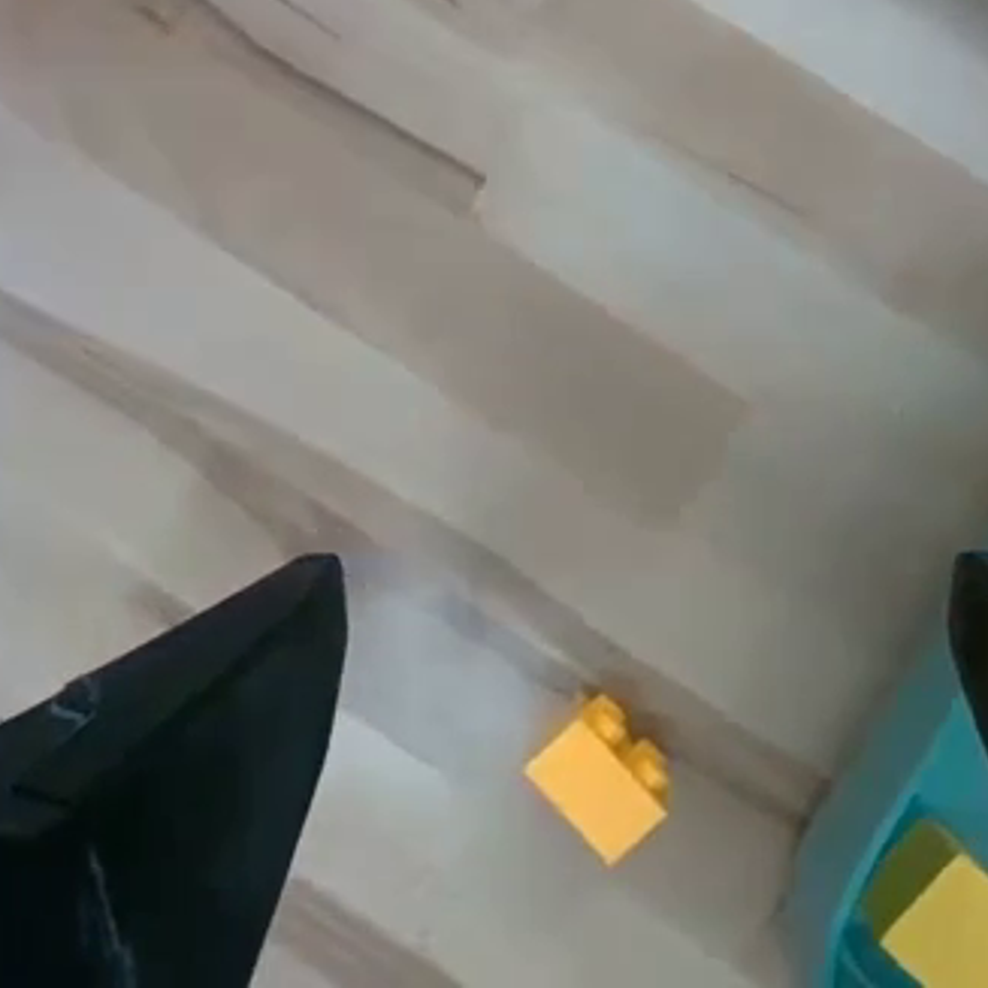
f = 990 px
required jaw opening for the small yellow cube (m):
0.032
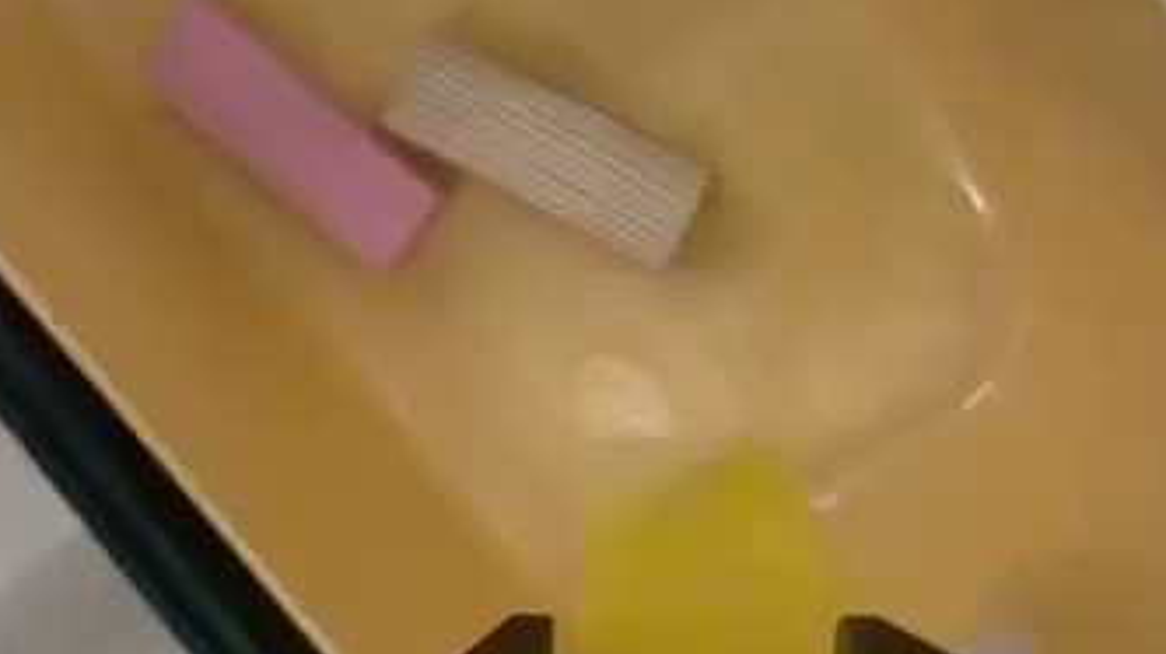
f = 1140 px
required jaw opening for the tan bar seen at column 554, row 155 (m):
0.025
